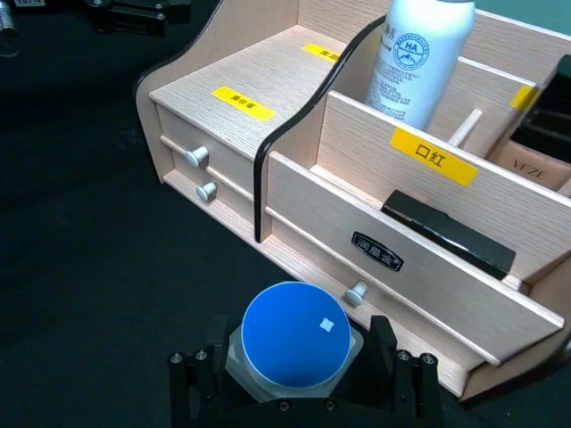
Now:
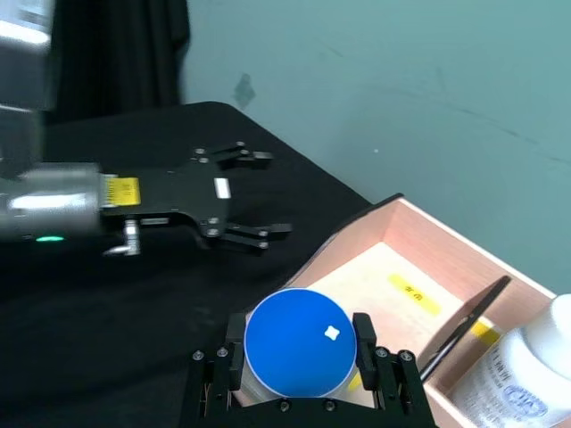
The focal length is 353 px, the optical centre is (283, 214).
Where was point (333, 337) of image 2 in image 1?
moved
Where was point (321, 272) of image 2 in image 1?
[231, 43]
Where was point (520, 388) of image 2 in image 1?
[405, 34]
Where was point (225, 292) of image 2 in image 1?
hidden
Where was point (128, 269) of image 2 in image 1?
[43, 111]
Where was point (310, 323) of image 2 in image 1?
moved
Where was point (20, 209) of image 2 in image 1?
out of view
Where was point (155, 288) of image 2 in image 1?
[75, 121]
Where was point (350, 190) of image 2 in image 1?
hidden
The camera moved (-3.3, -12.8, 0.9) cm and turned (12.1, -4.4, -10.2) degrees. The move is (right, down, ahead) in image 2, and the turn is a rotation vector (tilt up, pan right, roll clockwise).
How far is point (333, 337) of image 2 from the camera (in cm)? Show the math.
Same point in image 1: it moved, so can't triangulate
Estimated depth ≈ 15.0 cm
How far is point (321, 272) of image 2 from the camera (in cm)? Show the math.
Same point in image 1: (231, 43)
Lens distortion: small
Corrected for the turn = (231, 43) rotated by (-12.1, 4.4, 10.2) degrees = (283, 124)
Parallax in y = 124 - 272 = -148 px
Pixels from centre = 124 - 214 = -90 px
Depth = (focal length * move down - pixels from centre * move ahead) / parallax = (353 * (-12.8) - (-90) * 0.9) / (-148) = (-4518.4 - (-81)) / (-148) = -4437.4 / (-148) = 30.0 cm
